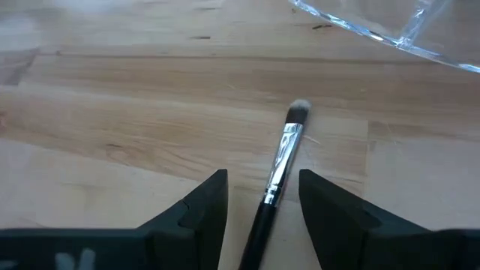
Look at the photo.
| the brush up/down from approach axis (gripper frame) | Up 2.8 centimeters |
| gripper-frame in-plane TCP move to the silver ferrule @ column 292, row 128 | Right 1.3 centimeters; up 2.1 centimeters |
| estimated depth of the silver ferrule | 10.9 centimeters |
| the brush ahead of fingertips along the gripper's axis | 1.3 centimeters |
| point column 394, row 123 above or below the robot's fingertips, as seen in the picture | Above |
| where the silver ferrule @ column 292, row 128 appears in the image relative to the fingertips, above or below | Above |
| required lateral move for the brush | Right |
